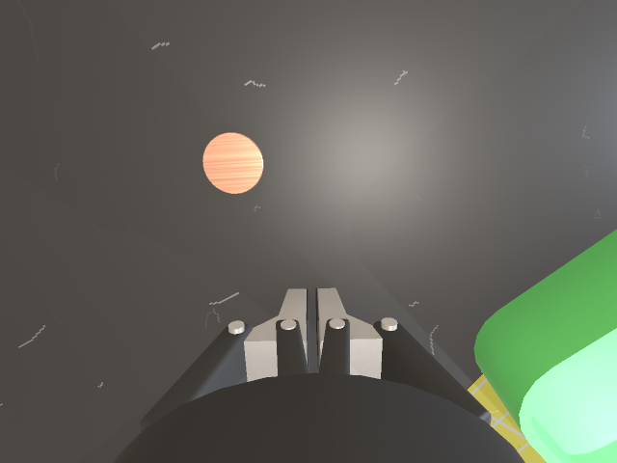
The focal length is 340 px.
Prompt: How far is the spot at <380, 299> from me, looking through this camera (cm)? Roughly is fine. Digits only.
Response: 13

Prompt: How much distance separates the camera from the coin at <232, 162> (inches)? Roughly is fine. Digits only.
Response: 4

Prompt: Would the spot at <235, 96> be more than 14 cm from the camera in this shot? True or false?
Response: false

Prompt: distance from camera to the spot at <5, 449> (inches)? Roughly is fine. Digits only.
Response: 6

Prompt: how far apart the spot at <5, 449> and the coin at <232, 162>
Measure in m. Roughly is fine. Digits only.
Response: 0.17

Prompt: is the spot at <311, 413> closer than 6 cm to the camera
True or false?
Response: true

